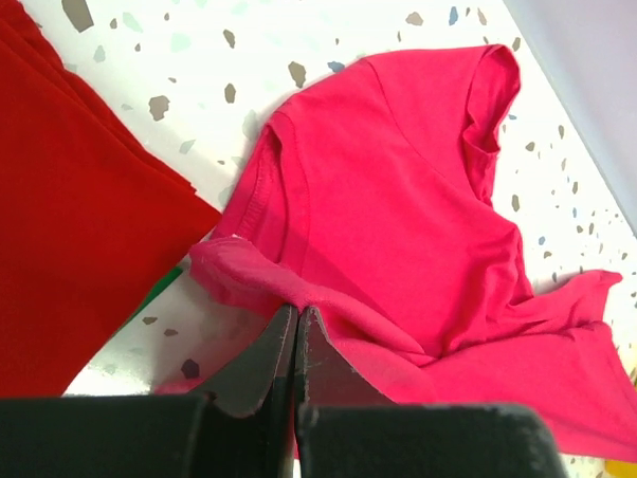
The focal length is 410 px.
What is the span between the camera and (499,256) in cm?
41.7

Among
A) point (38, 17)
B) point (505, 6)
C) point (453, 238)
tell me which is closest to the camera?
point (38, 17)

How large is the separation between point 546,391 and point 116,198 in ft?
1.464

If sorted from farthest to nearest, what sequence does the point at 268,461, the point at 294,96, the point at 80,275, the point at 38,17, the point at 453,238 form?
the point at 453,238 > the point at 294,96 > the point at 38,17 > the point at 80,275 > the point at 268,461

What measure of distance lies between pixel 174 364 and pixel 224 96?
0.613 feet

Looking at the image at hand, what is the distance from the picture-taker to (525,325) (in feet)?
1.479

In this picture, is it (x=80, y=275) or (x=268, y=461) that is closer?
(x=268, y=461)

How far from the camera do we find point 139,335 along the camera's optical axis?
0.266 metres

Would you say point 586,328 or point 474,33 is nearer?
point 474,33

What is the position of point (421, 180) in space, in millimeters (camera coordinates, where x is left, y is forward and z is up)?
(-95, 378, 54)

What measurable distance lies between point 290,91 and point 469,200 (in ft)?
0.661

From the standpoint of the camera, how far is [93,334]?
0.211 m

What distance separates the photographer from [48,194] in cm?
20.6

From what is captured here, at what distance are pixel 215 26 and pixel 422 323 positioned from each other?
0.304m

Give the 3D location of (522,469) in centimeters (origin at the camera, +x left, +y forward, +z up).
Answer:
(-1.5, 3.0, -1.7)

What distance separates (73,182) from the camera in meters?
0.212

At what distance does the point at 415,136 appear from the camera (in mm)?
372

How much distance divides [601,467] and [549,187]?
44.7 cm

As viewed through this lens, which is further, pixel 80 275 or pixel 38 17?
pixel 38 17

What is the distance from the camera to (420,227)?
384 mm

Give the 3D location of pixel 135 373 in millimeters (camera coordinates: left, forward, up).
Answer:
(118, 266, -88)

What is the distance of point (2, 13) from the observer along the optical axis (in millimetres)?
211

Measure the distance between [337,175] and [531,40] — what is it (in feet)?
1.037
